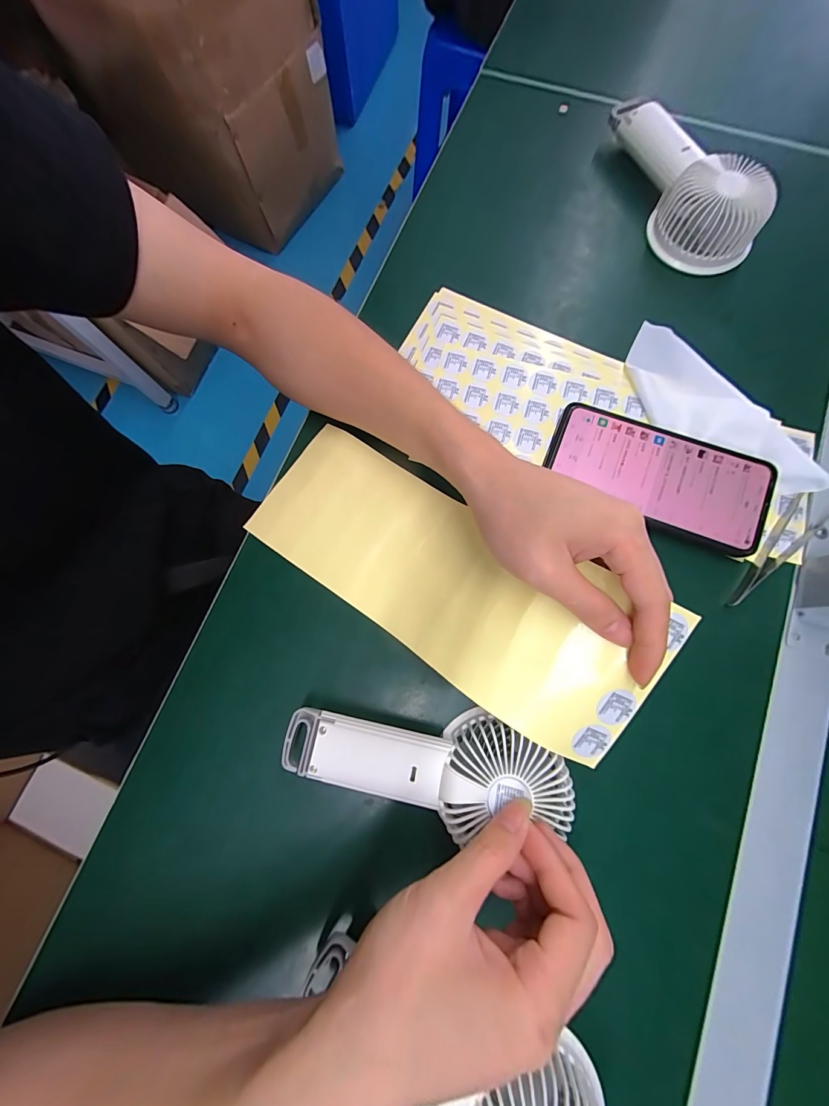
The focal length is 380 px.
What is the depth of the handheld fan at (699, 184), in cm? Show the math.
Edges: (609, 118), (772, 214)
True span across the view ≈ 17.2 cm
Span in pixels = √((772 - 609)² + (214 - 118)²) = 189 px
Distance from the camera = focal length × true span / span in pixels = 380 × 17.2 / 189 = 34.6 cm
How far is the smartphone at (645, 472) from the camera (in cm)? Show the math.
Edges: (550, 442), (767, 516)
True span across the view ≈ 17.5 cm
Span in pixels = √((767 - 550)² + (516 - 442)²) = 229 px
Distance from the camera = focal length × true span / span in pixels = 380 × 17.5 / 229 = 29.0 cm
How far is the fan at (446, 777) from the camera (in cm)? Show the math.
Edges: (285, 769), (569, 769)
True span across the view ≈ 18.2 cm
Span in pixels = 569 - 285 = 284 px
Distance from the camera = focal length × true span / span in pixels = 380 × 18.2 / 284 = 24.4 cm
